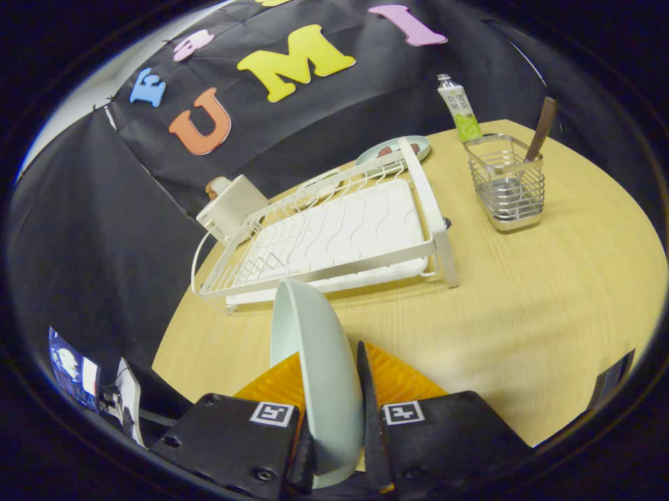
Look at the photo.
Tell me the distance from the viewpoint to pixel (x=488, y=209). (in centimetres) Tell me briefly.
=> Maybe 25 centimetres.
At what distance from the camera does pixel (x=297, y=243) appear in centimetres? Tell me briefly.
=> 44 centimetres from the camera.
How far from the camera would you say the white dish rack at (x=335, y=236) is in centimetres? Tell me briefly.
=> 39 centimetres from the camera.
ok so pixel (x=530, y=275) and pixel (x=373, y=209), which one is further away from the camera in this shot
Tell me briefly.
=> I think pixel (x=373, y=209).
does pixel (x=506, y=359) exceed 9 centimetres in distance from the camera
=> yes
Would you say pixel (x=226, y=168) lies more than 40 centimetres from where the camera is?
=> yes
